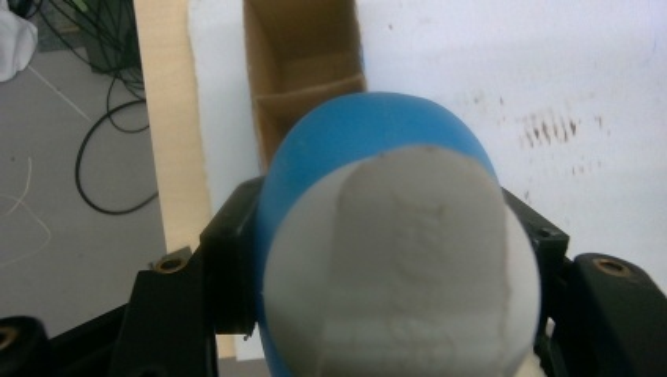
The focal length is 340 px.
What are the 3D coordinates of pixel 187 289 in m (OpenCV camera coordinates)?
(-0.029, 0.020, 0.067)

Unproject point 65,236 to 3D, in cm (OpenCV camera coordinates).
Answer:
(-94.0, 16.7, 118.5)

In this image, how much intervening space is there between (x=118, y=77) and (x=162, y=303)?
1371 millimetres

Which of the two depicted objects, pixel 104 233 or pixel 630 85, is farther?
pixel 104 233

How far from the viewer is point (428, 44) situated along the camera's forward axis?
44.8 cm

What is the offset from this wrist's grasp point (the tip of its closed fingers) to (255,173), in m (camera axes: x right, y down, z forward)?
(-0.116, -0.028, 0.350)

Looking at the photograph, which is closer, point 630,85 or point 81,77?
point 630,85

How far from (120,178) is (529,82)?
123.3 cm

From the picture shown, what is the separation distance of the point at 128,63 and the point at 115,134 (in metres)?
0.243

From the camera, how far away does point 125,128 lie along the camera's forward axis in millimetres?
1165

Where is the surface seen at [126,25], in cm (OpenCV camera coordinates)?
(-69.1, -54.4, 112.8)

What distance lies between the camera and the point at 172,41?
492 mm

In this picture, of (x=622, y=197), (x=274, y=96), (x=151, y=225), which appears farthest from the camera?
(x=151, y=225)

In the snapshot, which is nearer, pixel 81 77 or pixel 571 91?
pixel 571 91

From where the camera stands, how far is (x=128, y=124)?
1.165 metres

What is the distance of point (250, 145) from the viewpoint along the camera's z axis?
1.528 ft

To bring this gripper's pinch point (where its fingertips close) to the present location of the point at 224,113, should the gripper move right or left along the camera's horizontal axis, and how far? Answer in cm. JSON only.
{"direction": "left", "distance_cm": 16.1}

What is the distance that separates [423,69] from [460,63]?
0.155ft

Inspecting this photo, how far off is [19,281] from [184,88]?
1231mm

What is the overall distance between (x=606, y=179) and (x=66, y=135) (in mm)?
1495

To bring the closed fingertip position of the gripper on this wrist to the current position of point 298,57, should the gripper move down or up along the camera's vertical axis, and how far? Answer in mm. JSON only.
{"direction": "up", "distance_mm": 180}

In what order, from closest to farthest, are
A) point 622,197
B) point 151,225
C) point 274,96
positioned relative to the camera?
1. point 274,96
2. point 622,197
3. point 151,225

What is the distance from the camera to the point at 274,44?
16.00 inches

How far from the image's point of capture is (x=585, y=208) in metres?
0.426

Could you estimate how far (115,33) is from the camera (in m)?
1.130

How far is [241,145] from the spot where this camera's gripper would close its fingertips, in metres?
0.385

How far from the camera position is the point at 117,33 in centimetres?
113.0
